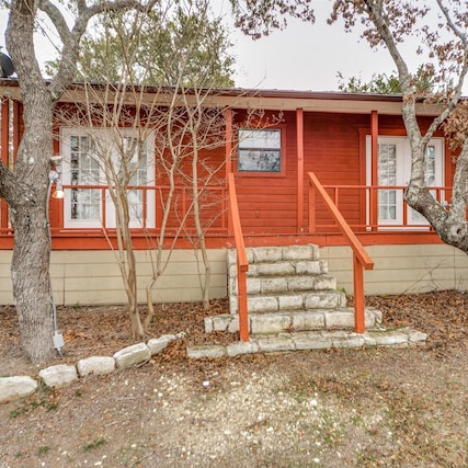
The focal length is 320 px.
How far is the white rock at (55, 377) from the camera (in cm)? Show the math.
Opposite edges: (40, 379), (77, 372)
True size ≈ 30.9 cm
Apparent size = √((77 - 40)² + (379 - 372)²) = 38 px
Distance from the camera = focal length · true size / apparent size = 320 · 30.9 / 38 = 260.2 cm
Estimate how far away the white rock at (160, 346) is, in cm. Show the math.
Opposite edges: (149, 350), (168, 338)
True size ≈ 22.6 cm
Apparent size = √((168 - 149)² + (350 - 338)²) = 22 px
Distance from the camera = focal length · true size / apparent size = 320 · 22.6 / 22 = 328.7 cm
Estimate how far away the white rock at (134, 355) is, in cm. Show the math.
Opposite edges: (114, 361), (150, 349)
True size ≈ 34.4 cm
Apparent size = √((150 - 114)² + (361 - 349)²) = 38 px
Distance from the camera = focal length · true size / apparent size = 320 · 34.4 / 38 = 289.7 cm
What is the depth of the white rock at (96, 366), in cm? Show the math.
Opposite edges: (76, 367), (115, 363)
True size ≈ 33.9 cm
Apparent size = √((115 - 76)² + (367 - 363)²) = 39 px
Distance from the camera = focal length · true size / apparent size = 320 · 33.9 / 39 = 278.2 cm
